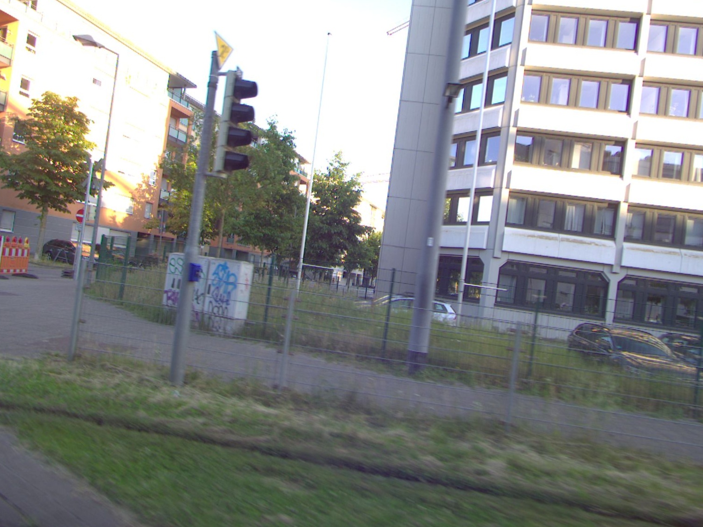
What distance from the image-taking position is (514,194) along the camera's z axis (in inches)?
954

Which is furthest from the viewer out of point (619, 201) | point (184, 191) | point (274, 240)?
point (619, 201)

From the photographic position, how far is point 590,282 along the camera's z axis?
23704mm

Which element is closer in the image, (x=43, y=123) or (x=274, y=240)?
(x=274, y=240)

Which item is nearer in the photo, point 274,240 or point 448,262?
point 274,240

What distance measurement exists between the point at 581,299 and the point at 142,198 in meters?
34.6

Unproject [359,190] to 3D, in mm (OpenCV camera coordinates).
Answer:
(473, -4132, 27184)

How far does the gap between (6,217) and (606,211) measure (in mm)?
36032

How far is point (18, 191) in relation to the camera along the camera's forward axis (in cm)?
2698

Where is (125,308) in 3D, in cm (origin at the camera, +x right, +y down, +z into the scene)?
(-545, 104, 1107)

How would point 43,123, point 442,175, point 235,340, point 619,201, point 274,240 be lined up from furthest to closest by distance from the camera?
point 43,123 > point 619,201 > point 274,240 > point 235,340 > point 442,175

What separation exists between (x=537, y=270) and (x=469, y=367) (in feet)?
67.5

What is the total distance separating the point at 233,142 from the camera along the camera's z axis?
5151 mm

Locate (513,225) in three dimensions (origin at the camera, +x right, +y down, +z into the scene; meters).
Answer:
(8.56, -1.93, 24.21)

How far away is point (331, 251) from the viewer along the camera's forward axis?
2600cm

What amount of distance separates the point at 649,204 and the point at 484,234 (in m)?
8.23

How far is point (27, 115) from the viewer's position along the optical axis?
2484cm

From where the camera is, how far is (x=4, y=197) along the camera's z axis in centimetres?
2930

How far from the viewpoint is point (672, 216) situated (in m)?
23.5

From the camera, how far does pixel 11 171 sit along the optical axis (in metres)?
24.5

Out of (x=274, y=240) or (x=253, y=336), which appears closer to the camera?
(x=253, y=336)

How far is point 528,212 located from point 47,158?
1049 inches

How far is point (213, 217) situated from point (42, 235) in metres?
18.4
